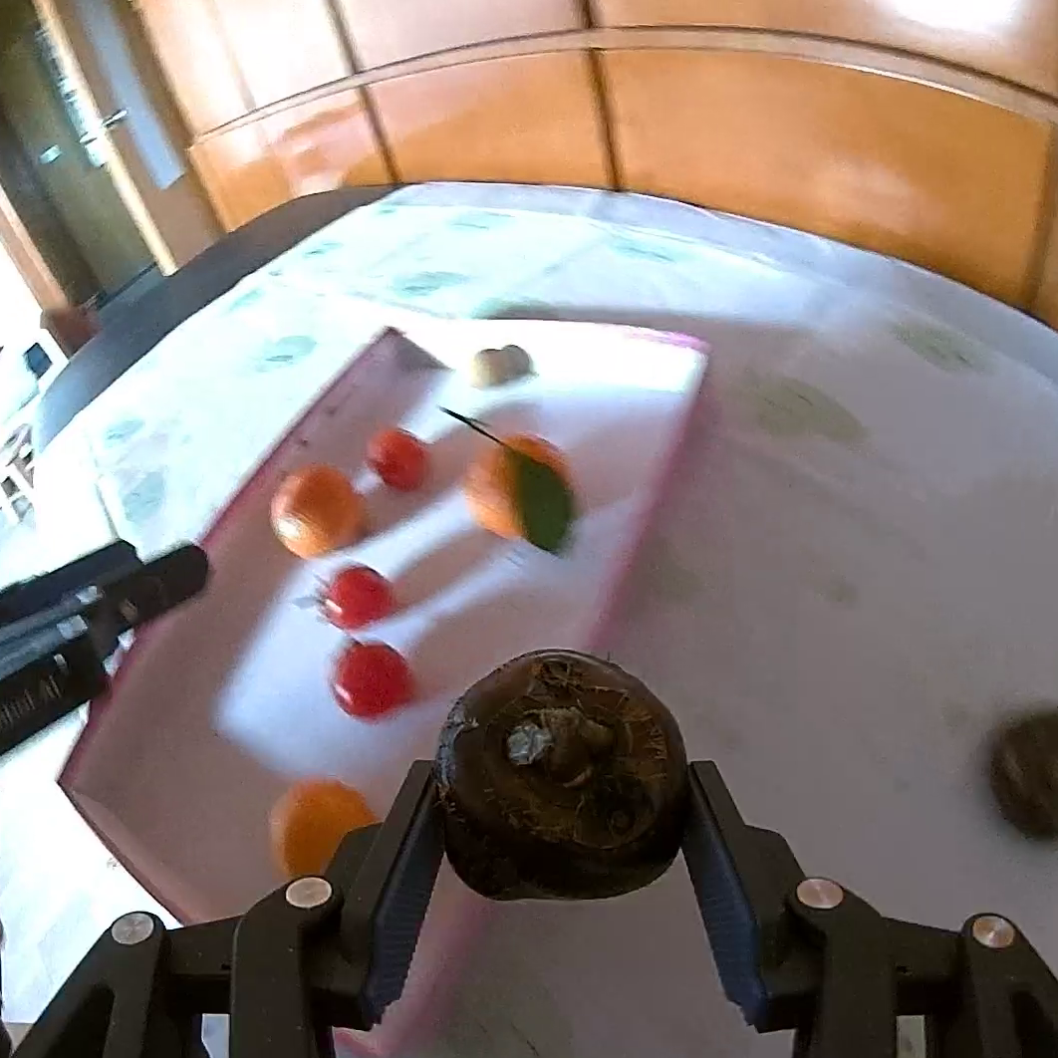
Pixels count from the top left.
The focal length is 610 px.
To push the orange at (312, 818) toward the dark brown round fruit at (561, 763), should I put my hand on the left or right side of the orange at (312, 818), as seen from the camera?
A) right
B) left
-> B
Which half of the photo could you skip when looking for the orange at (312, 818), right or left?
A) right
B) left
-> A
If the rule is 'grab the dark brown round fruit at (561, 763) unless it is farther from the camera than the orange at (312, 818)', should the dark brown round fruit at (561, 763) be grabbed?
A) no
B) yes
-> B
